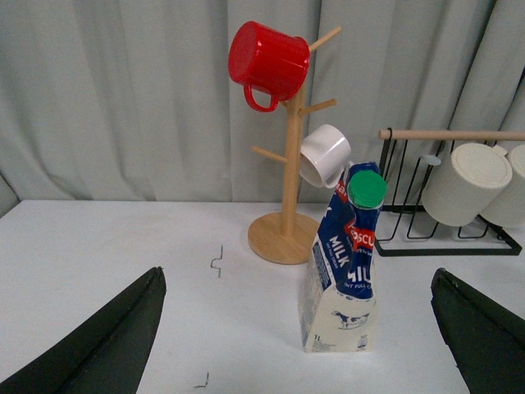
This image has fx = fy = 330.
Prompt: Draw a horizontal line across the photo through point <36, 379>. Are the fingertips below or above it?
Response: above

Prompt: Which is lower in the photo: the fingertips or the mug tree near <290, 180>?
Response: the fingertips

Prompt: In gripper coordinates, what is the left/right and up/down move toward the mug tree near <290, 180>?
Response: right by 0.032 m / down by 0.136 m

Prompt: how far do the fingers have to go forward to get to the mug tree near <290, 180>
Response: 0.340 m

